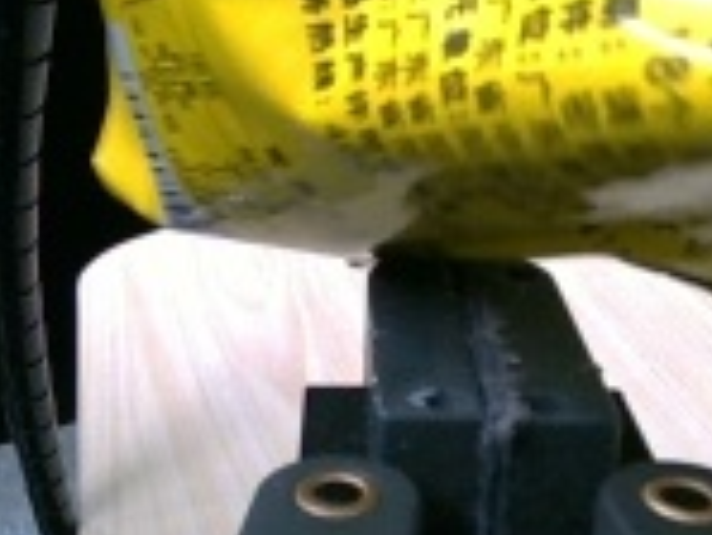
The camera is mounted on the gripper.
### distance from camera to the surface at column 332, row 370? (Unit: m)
Depth: 0.316 m.

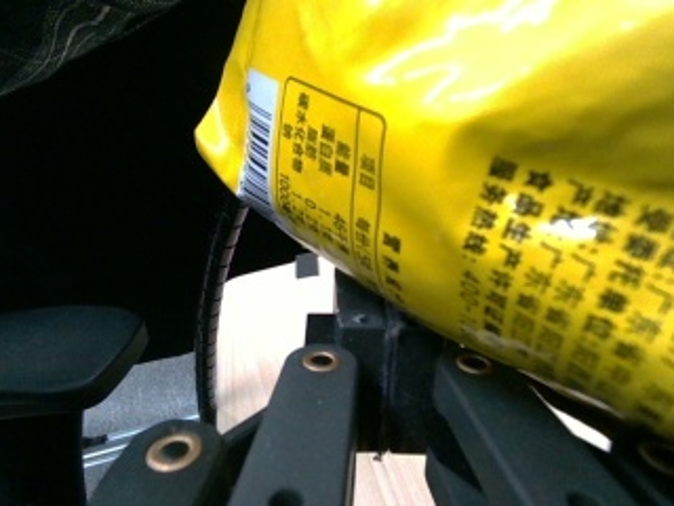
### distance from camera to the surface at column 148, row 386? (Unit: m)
Depth: 1.312 m.

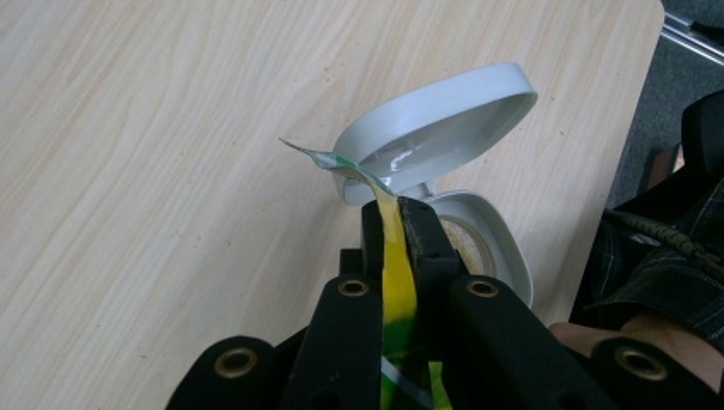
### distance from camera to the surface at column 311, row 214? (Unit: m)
Depth: 0.276 m.

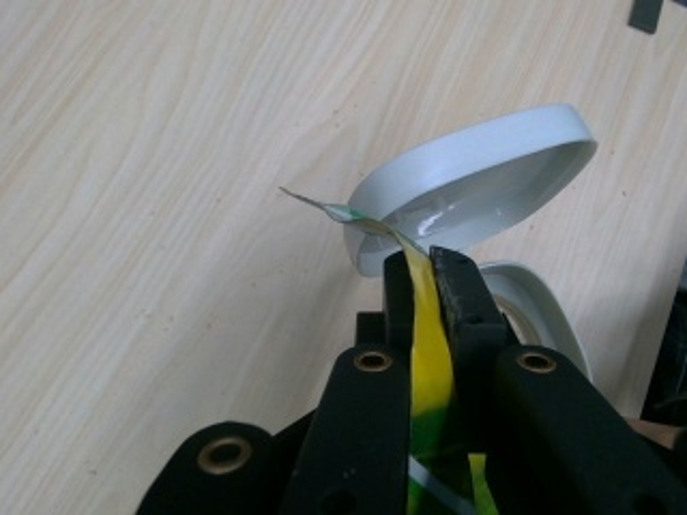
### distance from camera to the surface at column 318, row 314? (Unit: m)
Depth: 0.276 m.

